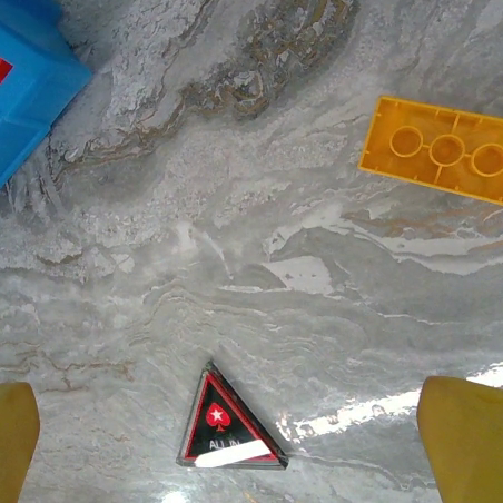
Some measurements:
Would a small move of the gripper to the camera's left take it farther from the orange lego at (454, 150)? Yes.
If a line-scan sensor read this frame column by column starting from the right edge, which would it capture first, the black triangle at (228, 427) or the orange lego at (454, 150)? The orange lego.
